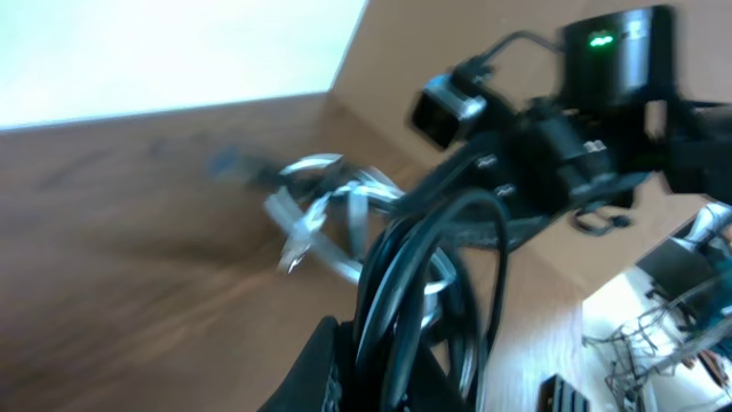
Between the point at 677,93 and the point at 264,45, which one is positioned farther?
the point at 264,45

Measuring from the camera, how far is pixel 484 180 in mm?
221

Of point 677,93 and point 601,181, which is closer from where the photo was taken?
point 601,181

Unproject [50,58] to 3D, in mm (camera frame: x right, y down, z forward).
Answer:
(-375, -174, 434)

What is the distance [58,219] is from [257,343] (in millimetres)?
253

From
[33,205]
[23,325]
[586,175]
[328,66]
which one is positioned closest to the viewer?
[586,175]

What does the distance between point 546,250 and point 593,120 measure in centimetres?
70.1

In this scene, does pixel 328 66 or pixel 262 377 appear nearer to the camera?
pixel 262 377

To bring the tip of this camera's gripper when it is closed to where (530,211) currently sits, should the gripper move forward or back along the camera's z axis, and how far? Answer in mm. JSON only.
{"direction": "forward", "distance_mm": 111}

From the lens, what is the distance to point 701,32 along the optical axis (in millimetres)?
622

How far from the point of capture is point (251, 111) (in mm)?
747

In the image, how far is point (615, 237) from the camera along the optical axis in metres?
0.795

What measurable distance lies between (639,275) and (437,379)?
14.929 ft

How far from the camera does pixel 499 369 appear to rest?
54.4 cm

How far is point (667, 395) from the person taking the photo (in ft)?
7.719

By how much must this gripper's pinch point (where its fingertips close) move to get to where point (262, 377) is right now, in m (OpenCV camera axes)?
(-0.107, 0.139, 0.280)

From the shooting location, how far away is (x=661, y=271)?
348.1 centimetres

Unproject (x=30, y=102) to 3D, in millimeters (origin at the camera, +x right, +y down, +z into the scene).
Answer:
(-411, -127, 447)

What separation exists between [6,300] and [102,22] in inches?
13.21

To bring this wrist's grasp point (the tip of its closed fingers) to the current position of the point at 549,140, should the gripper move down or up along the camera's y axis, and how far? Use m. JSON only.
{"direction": "up", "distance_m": 0.071}

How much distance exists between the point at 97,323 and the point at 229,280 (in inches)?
5.21

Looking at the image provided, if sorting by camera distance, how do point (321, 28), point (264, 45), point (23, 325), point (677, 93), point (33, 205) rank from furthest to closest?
point (321, 28) > point (264, 45) > point (33, 205) > point (23, 325) > point (677, 93)

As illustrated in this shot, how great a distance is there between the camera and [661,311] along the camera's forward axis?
3013mm

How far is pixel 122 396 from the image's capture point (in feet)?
1.014

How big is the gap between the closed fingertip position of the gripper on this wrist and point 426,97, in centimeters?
20.4

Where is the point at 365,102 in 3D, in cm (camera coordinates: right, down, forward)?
(-0.8, -27.1, 96.5)

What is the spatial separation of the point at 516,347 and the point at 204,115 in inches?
26.22
